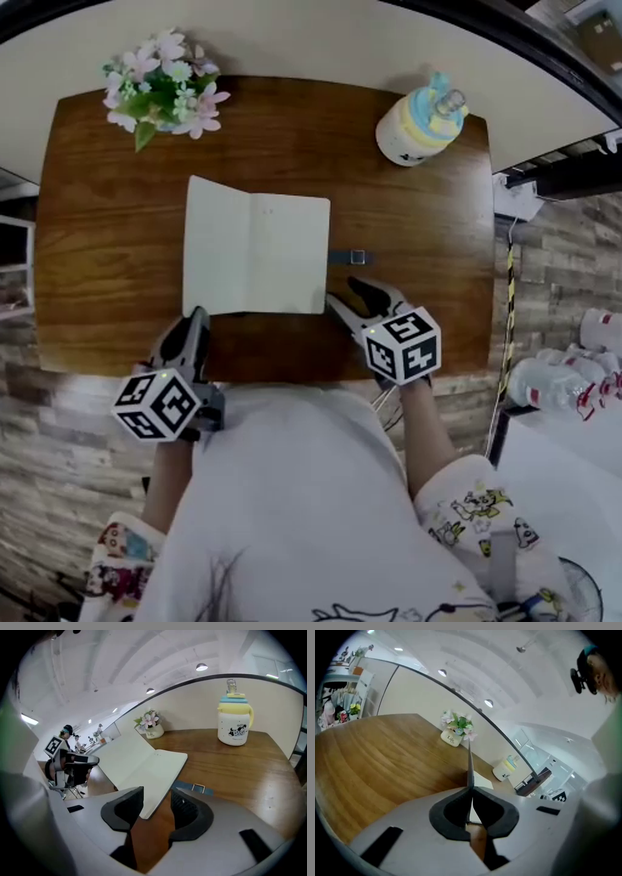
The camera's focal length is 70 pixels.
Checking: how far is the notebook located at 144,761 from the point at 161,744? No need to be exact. Looks like 144 mm.
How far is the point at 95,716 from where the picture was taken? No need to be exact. It's about 3221 mm away.
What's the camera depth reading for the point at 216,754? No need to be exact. Maybe 187 mm.
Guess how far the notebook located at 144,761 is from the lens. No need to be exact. 269 mm, roughly.
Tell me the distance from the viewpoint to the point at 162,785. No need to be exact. 161 mm from the camera.
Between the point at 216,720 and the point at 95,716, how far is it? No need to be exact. About 5239 mm apart.
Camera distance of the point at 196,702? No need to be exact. 303 mm or so.
